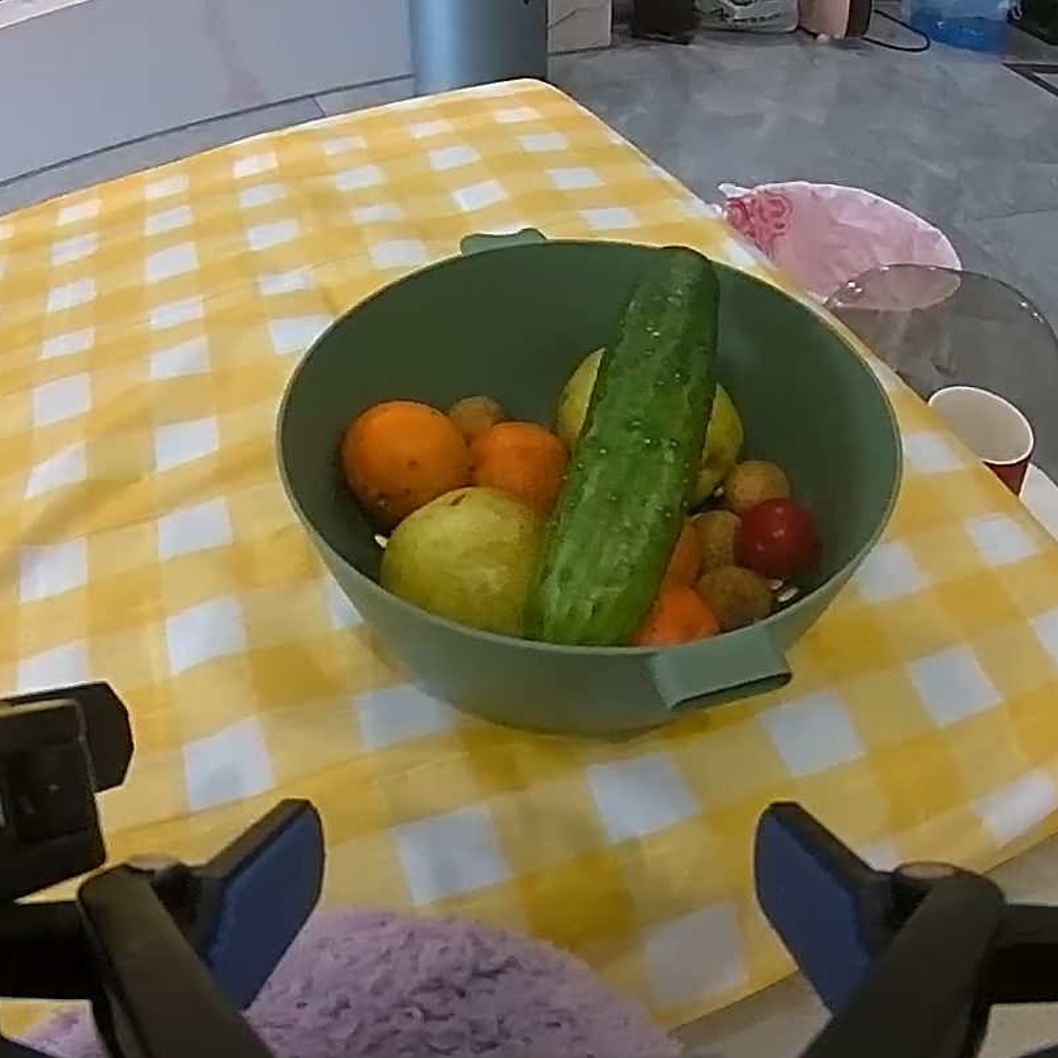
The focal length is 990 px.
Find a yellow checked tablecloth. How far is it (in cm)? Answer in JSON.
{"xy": [34, 438], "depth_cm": 41.1}
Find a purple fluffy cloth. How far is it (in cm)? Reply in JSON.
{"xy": [425, 989], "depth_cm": 18.6}
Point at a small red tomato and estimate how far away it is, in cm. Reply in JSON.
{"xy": [778, 534], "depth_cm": 32.5}
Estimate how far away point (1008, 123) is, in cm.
165.0
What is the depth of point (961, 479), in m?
0.391
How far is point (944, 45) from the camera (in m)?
1.951
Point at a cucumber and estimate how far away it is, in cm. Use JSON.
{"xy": [634, 450], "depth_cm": 27.9}
